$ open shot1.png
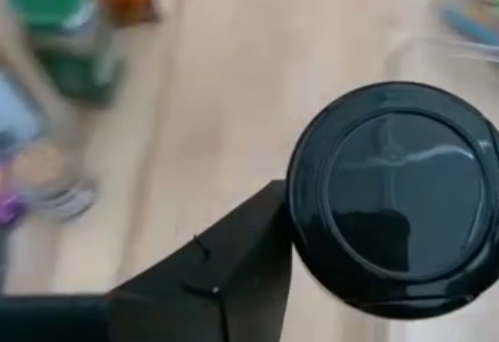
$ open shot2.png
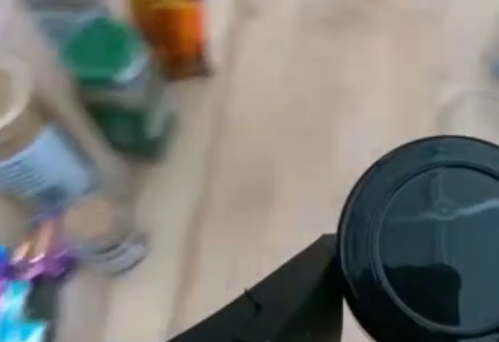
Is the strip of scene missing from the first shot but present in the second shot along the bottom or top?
top
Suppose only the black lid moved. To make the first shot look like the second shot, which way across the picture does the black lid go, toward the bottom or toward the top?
toward the bottom
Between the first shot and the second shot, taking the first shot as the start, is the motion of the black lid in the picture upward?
no
